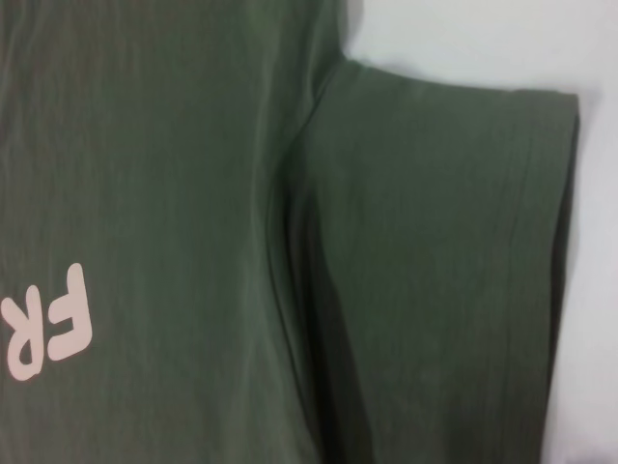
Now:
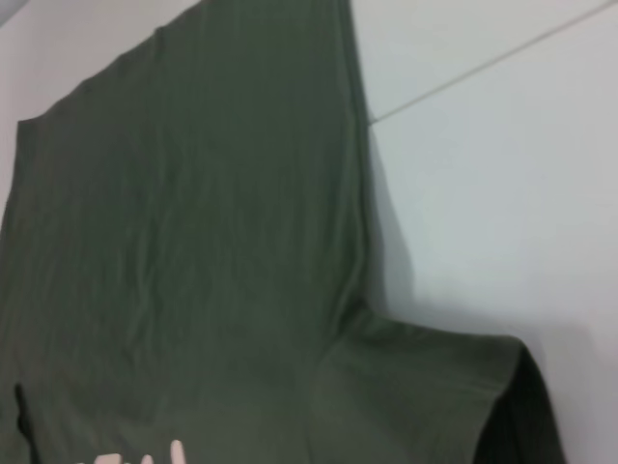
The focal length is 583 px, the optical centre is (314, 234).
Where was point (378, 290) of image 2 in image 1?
[343, 32]
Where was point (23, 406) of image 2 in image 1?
out of view
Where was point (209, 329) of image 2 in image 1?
[99, 116]
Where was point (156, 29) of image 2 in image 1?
out of view
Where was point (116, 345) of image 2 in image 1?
out of view
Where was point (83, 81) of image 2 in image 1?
out of view
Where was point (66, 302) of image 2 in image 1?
out of view
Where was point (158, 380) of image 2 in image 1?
[38, 191]
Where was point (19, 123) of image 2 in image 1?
out of view
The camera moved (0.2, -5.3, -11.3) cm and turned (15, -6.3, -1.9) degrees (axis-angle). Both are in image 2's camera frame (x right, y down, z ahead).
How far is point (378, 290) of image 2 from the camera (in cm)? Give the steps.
Match in image 1: (343, 32)
Lens distortion: small
Without the rotation = (343, 32) rotated by (-15, 6.3, 1.9) degrees = (409, 193)
Shift in y = 193 - 290 = -97 px
Pixels from centre = 193 - 234 = -41 px
Depth = (focal length * move down - pixels from centre * move ahead) / shift = (583 * (-5.3) - (-41) * (-11.3)) / (-97) = (-3089.9 - 463.3) / (-97) = -3553.2 / (-97) = 36.6 cm
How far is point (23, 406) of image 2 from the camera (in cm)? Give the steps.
Match in image 1: out of view, so can't triangulate
Estimated depth ~ 55.8 cm
